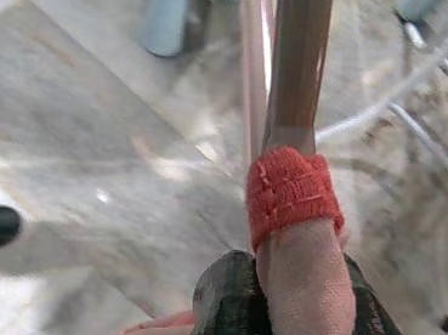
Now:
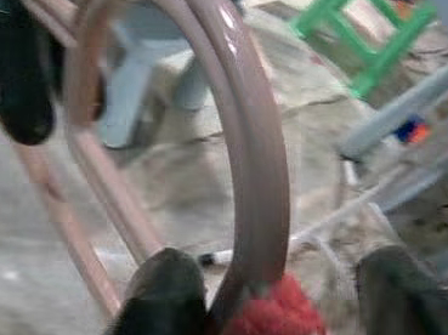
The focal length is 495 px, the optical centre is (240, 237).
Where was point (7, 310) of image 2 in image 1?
[108, 230]
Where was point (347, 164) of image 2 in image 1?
[410, 27]
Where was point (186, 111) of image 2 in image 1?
[230, 3]
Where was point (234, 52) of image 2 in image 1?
moved
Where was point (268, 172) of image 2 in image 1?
moved
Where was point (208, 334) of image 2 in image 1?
on the gripper
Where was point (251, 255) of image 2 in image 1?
moved
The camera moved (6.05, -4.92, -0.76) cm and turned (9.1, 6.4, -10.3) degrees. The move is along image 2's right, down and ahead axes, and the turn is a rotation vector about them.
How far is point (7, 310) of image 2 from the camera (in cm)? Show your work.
In image 1: (108, 230)
Lens distortion: small
Without the rotation = (108, 230) rotated by (-9.1, -6.4, 10.3) degrees = (42, 280)
Parallax in x = 42 - 7 = 35 px
Pixels from centre = 42 - 240 = -198 px
Depth = (focal length · move right - pixels from centre · move ahead) / parallax = (495 · 6.05 - (-198) · (-0.76)) / 35 = (2994.75 - 150.48) / 35 = 2844.27 / 35 = 81.3 cm
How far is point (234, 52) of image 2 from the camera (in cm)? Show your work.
In image 1: it moved, so can't triangulate
Depth by eye ≈ 7.3 cm
